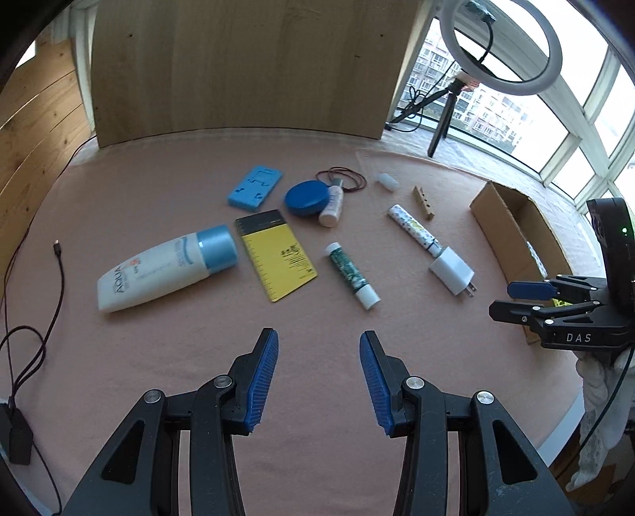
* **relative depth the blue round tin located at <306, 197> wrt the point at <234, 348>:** 7.3 cm
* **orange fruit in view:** False
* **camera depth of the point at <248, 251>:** 21.7 cm
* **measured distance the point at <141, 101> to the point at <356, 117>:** 34.9 cm
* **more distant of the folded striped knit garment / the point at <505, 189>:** Not in the image
